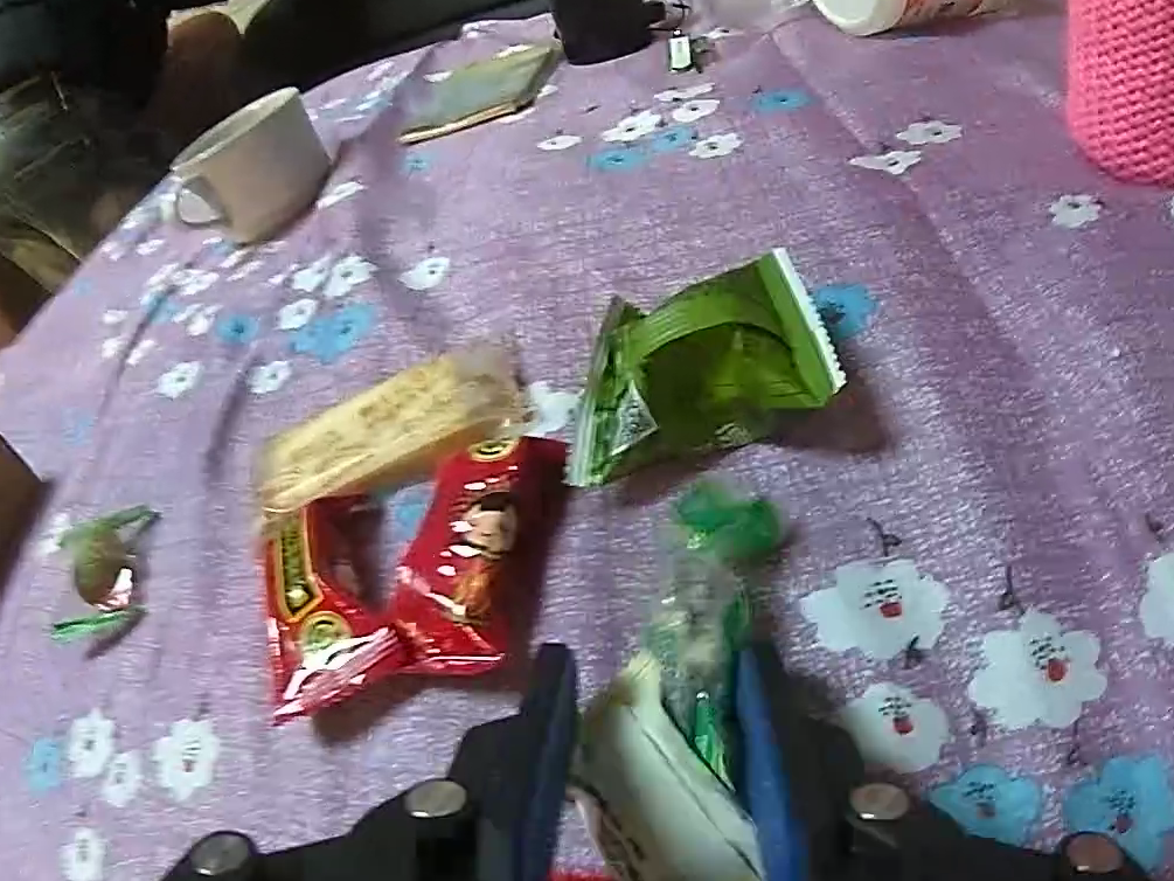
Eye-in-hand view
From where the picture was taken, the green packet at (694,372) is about 152 mm away.
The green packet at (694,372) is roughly 35 mm across.
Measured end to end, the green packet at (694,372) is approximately 57 mm.
